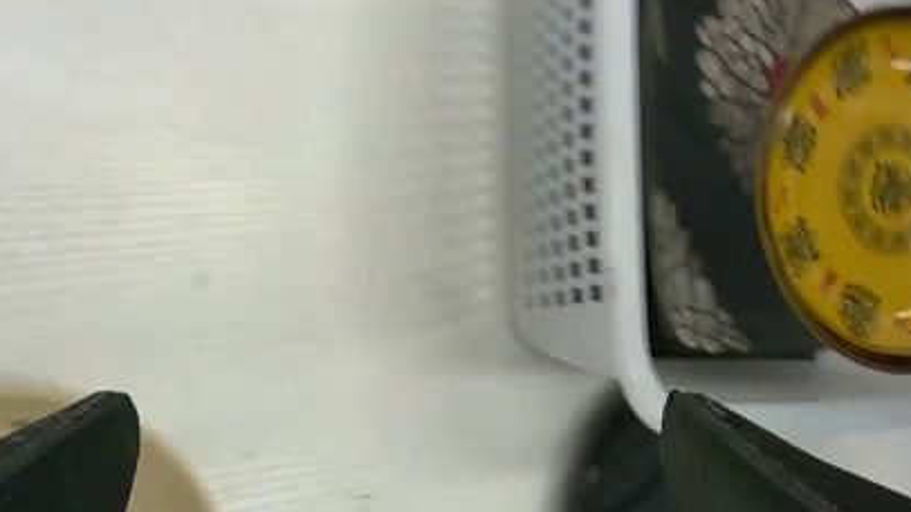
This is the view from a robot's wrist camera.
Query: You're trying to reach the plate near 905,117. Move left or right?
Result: Right.
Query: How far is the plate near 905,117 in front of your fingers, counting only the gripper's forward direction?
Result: About 20.9 cm.
